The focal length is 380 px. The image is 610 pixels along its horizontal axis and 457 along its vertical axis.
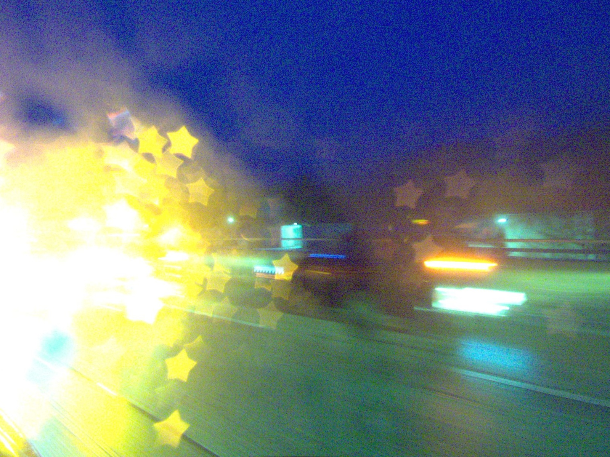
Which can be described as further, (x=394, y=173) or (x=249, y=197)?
(x=249, y=197)

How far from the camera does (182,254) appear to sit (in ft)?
21.8

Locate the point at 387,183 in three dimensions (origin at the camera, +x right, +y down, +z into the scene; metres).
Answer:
(9.41, -5.04, 43.82)

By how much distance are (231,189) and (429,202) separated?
4747cm

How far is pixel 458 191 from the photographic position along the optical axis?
123 ft

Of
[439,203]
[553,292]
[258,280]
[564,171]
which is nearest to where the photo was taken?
[553,292]

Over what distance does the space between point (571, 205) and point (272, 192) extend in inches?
1762

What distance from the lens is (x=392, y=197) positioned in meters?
44.2

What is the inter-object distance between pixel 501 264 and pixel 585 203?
107ft

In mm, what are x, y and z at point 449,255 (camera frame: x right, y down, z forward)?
(1839, 332, 4889)

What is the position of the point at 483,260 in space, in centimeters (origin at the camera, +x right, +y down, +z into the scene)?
(216, 38, 467)

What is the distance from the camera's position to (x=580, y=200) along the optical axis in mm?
28581

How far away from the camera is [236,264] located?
450 inches

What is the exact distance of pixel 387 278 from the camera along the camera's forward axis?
5.42 metres

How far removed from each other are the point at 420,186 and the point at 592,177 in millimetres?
13920

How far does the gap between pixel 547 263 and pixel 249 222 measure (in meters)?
63.8

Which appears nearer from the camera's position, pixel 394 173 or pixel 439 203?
pixel 439 203

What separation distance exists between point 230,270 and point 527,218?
45489 millimetres

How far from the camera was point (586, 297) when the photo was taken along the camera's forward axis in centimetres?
597

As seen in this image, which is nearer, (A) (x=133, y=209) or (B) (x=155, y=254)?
(B) (x=155, y=254)

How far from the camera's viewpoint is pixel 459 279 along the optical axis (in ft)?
15.4

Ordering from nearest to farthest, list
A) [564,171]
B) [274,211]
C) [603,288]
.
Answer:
1. [603,288]
2. [564,171]
3. [274,211]

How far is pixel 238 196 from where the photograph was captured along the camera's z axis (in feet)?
249
